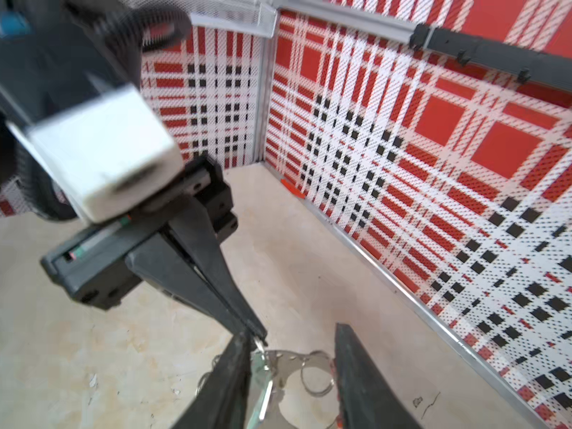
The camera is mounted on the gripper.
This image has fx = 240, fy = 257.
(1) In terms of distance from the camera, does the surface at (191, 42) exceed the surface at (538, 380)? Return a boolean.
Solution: True
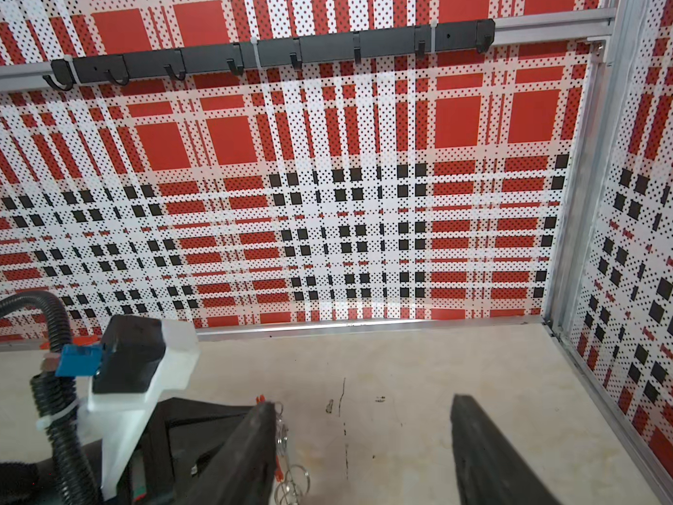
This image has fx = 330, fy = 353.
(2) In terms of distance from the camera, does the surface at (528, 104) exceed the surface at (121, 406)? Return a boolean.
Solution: True
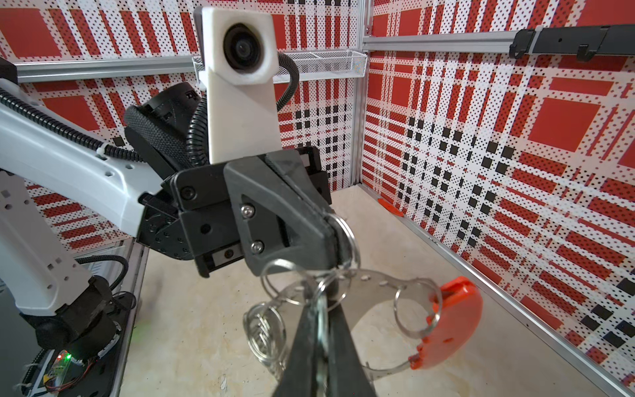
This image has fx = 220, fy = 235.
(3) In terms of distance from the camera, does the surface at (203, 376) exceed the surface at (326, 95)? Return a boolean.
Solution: False
